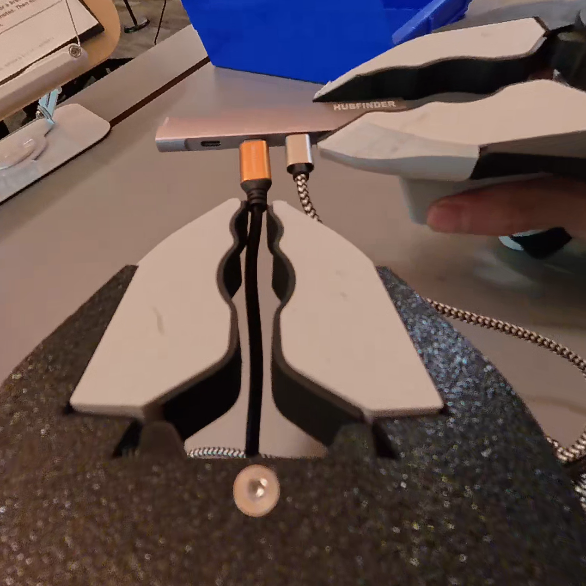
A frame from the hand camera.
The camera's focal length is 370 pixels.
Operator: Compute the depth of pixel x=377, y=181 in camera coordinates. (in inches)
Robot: approximately 11.2 inches
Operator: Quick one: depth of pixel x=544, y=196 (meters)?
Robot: approximately 0.147 meters
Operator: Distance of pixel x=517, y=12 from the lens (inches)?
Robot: approximately 5.9 inches
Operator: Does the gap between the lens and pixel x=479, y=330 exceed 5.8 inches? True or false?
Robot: true
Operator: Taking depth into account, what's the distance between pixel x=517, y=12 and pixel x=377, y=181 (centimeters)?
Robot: approximately 14.2 centimeters
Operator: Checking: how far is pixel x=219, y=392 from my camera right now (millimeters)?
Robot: approximately 74 millimeters
